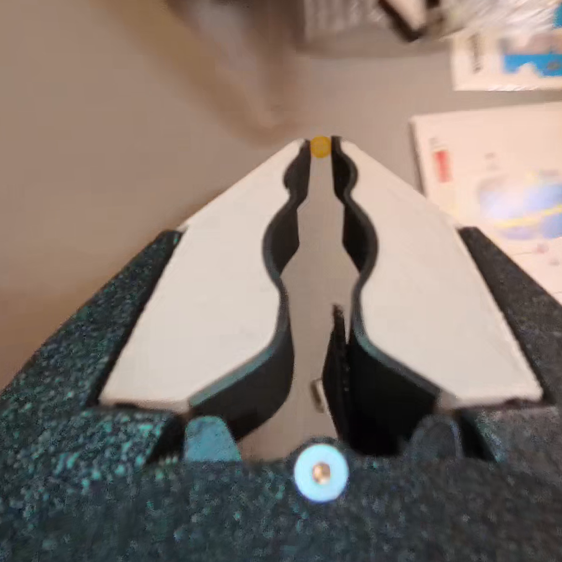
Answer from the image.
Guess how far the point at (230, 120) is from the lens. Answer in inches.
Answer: 8.4 inches
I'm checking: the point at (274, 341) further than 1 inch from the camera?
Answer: yes
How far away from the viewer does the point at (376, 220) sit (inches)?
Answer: 3.7 inches
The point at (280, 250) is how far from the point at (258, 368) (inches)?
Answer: 1.4 inches
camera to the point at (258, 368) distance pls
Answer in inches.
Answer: 2.9 inches
